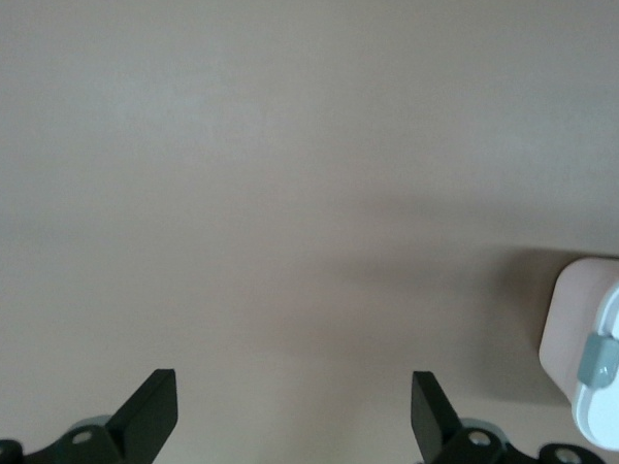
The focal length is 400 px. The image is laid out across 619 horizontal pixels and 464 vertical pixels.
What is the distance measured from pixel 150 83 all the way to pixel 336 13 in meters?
0.27

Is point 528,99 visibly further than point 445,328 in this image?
No

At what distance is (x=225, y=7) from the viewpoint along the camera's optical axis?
20.92 inches

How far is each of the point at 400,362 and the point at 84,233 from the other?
52.0 centimetres

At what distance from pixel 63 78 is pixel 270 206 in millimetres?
329

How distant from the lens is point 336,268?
597 millimetres

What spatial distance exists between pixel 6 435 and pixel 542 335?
886 mm

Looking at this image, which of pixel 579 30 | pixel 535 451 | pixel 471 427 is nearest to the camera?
pixel 471 427

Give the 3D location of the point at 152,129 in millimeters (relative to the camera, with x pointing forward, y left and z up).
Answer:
(564, 219, 143)

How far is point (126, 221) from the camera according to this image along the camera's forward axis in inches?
23.21

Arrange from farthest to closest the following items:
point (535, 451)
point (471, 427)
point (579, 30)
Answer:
1. point (535, 451)
2. point (579, 30)
3. point (471, 427)

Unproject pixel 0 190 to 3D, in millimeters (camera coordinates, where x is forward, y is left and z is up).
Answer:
(585, 446, 60)

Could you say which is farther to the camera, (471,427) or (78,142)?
(78,142)

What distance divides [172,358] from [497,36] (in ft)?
2.18

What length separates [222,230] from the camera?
23.20 inches

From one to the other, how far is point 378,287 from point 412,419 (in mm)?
453

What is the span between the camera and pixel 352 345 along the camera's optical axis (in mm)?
621

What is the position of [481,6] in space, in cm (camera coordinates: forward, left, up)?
(52.4, -22.6, 29.7)

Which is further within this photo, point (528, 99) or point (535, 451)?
point (535, 451)

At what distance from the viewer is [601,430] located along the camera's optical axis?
46.9cm

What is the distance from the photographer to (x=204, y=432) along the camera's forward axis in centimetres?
65.6

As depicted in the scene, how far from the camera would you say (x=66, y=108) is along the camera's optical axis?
1.841ft

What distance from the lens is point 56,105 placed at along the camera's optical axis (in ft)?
1.84
